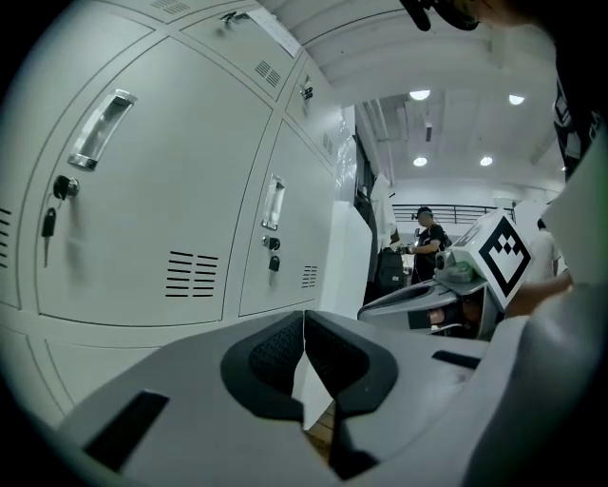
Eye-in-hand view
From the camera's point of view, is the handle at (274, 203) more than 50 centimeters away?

No

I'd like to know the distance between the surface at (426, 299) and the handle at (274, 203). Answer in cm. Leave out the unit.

27.6

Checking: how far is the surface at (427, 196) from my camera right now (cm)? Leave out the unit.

528.6

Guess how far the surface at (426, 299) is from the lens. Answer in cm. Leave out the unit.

10.9

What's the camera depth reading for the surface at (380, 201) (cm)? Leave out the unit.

122.9

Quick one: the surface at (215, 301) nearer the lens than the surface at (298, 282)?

Yes

